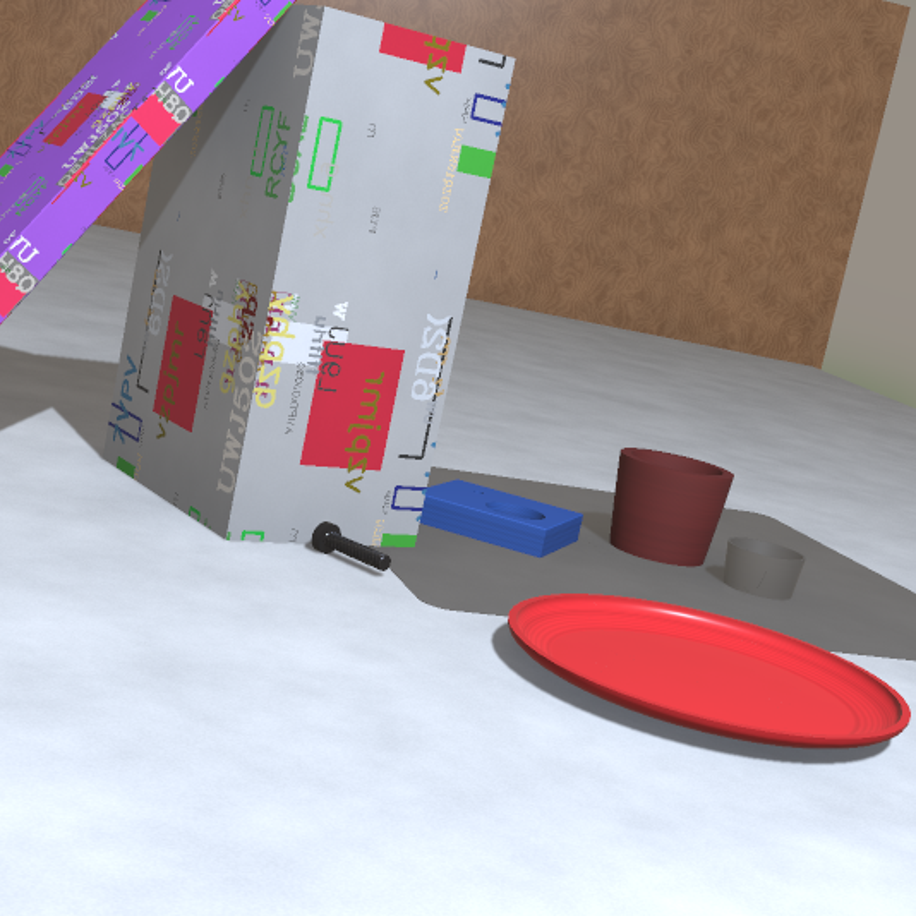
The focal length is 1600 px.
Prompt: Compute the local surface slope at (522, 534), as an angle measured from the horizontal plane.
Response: about 89°

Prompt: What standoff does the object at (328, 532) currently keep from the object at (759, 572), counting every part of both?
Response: about 6.8 in

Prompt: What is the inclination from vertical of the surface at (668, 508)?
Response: about 6°

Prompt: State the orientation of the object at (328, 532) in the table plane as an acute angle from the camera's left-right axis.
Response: about 42°

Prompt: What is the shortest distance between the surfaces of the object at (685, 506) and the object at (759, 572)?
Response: about 0.5 in

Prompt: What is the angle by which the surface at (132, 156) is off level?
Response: about 90°

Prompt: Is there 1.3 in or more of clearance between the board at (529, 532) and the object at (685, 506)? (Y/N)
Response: N

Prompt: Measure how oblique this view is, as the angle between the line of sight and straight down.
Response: about 80°

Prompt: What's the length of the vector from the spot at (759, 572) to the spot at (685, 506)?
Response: about 1.7 in

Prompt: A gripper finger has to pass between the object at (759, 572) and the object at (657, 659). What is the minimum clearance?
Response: about 3.7 in

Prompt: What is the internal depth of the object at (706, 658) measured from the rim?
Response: about 0.3 in

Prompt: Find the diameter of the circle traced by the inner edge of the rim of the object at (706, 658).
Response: about 4.9 in

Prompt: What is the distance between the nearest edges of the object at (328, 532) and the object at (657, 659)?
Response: about 2.3 in

